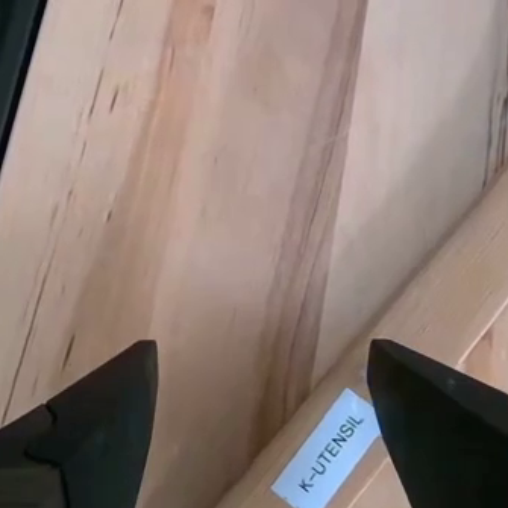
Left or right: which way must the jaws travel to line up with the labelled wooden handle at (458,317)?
Right.
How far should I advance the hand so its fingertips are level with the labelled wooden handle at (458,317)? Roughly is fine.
About 2 cm.
